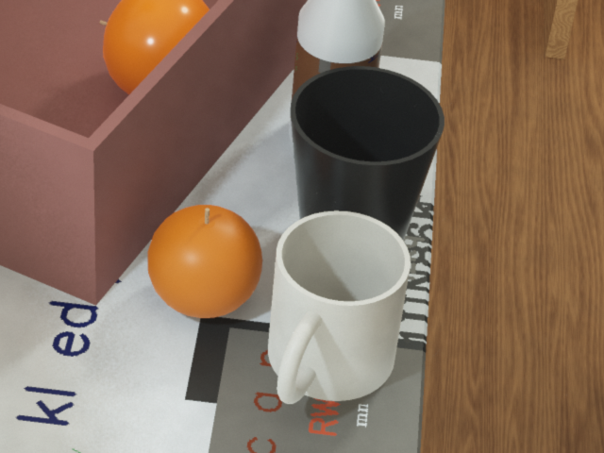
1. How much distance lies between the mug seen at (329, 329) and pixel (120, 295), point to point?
Roughly 15.1 cm in a straight line.
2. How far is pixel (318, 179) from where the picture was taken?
Close to 96.2 cm.
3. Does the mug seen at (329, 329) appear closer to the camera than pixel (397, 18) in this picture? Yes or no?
yes
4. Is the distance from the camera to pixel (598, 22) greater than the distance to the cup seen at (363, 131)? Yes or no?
yes
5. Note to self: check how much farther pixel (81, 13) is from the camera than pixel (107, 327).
The gap is 21.3 cm.
